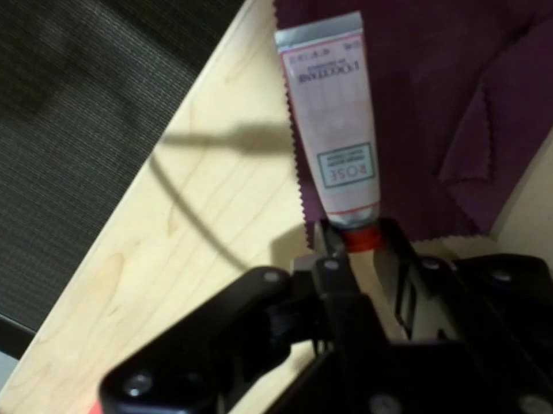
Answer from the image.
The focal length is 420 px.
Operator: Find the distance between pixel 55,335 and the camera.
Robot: Around 240 mm.
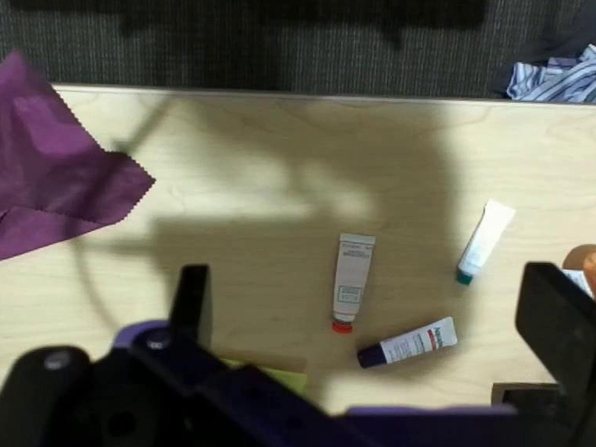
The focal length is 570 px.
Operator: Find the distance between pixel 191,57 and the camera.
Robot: Around 1130 mm.
